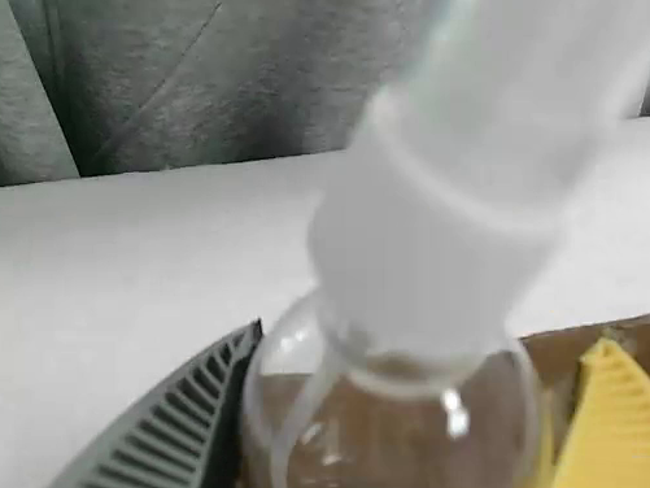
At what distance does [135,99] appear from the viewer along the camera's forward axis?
332 millimetres

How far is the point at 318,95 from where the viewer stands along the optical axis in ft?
1.124

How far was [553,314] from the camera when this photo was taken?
25.6 centimetres

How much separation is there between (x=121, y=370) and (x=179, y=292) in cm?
4.3

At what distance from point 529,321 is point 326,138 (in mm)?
172

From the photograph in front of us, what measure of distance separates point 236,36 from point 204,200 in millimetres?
89

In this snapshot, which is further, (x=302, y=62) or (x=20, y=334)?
(x=302, y=62)

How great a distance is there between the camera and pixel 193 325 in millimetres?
246

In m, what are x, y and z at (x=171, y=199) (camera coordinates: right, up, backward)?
(-0.080, 0.023, -0.302)

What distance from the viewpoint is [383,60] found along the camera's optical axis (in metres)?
0.331

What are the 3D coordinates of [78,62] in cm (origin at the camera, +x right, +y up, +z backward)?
(-13.5, 9.9, -31.6)

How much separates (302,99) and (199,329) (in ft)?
0.528

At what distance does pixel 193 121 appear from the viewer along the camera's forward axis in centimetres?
34.6

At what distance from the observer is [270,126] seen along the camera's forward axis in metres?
0.353

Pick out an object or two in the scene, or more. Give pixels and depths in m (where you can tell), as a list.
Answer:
- clear bottle (391, 448)
- white table (57, 306): 0.247 m

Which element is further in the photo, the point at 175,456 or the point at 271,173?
the point at 271,173

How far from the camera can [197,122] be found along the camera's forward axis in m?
0.347

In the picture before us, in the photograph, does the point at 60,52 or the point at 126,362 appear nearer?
the point at 126,362
